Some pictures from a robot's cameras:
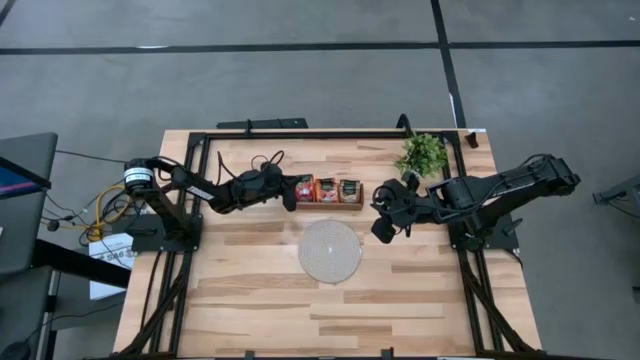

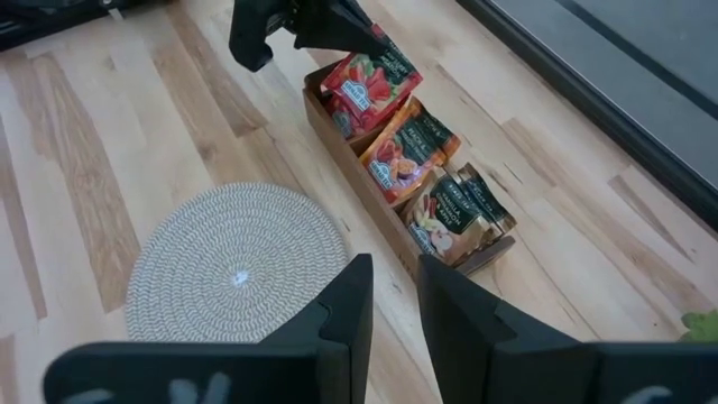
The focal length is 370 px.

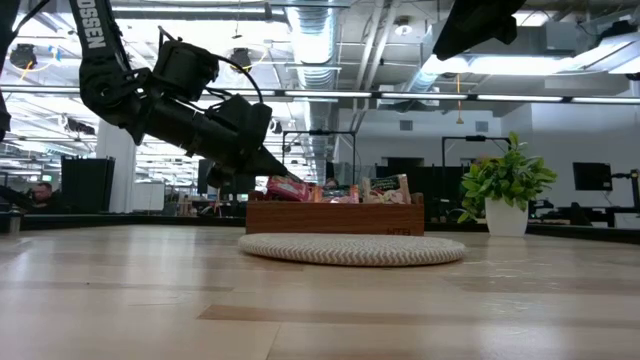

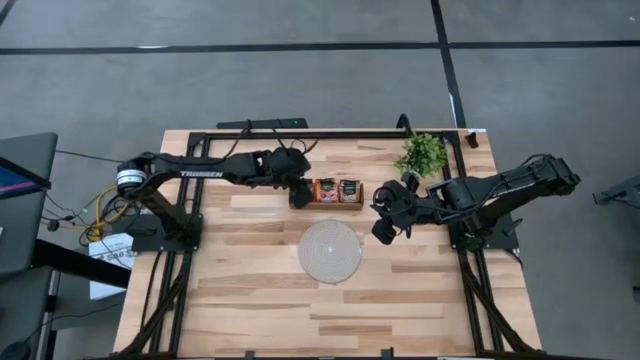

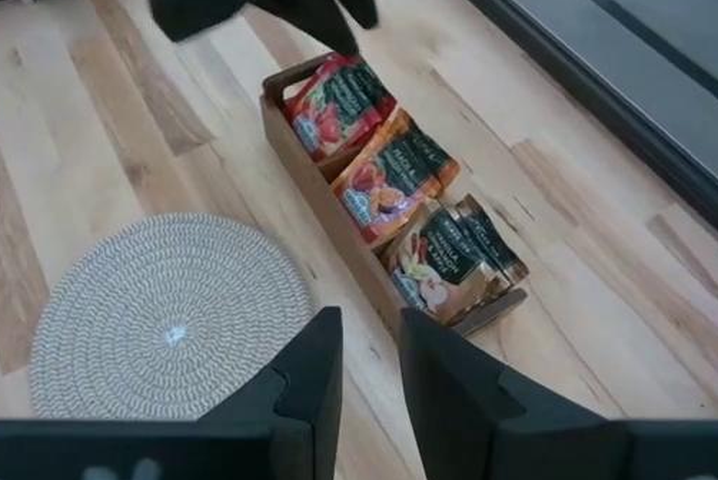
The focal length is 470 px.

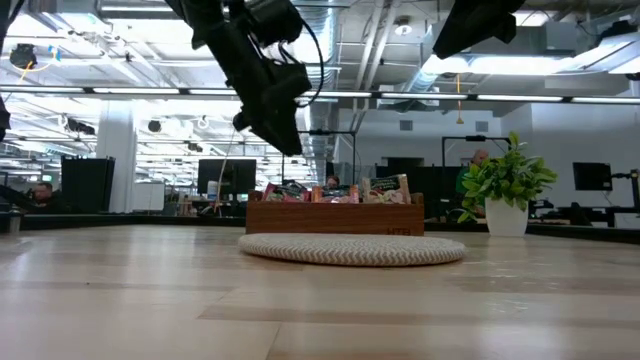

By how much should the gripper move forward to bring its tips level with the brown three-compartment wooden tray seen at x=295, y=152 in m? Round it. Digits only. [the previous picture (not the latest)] 0.26
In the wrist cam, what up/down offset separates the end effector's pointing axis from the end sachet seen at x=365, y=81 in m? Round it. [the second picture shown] 0.04 up
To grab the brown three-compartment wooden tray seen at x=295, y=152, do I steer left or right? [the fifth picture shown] left
